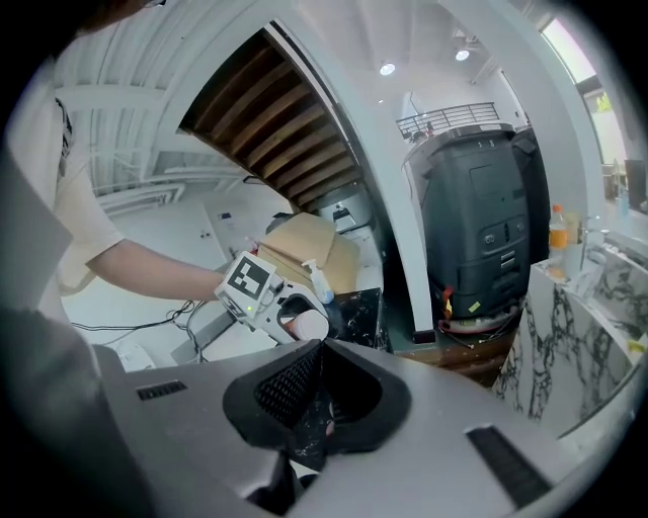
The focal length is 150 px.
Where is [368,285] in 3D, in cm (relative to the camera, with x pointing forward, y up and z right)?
(83.6, -13.8, 24.5)

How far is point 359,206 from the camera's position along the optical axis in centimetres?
140.6

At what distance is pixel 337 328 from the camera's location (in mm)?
408

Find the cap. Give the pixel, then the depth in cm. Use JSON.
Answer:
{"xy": [305, 327], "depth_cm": 25.8}

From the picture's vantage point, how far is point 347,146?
1615 mm

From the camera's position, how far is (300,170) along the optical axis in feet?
6.433

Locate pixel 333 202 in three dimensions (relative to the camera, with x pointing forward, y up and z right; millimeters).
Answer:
(1435, 574, 89)

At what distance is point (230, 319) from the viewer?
2.510 ft

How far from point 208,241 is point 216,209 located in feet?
2.216

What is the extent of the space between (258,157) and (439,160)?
6.428 ft

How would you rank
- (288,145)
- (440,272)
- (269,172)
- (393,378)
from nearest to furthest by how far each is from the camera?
(393,378)
(440,272)
(288,145)
(269,172)

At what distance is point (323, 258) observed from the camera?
0.601 metres

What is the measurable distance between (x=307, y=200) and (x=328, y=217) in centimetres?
124.4

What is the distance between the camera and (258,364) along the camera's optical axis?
0.064 metres

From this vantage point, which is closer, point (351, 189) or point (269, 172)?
point (351, 189)

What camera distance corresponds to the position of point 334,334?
1.276ft

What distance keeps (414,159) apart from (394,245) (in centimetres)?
119.4

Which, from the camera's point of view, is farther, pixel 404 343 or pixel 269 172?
pixel 269 172
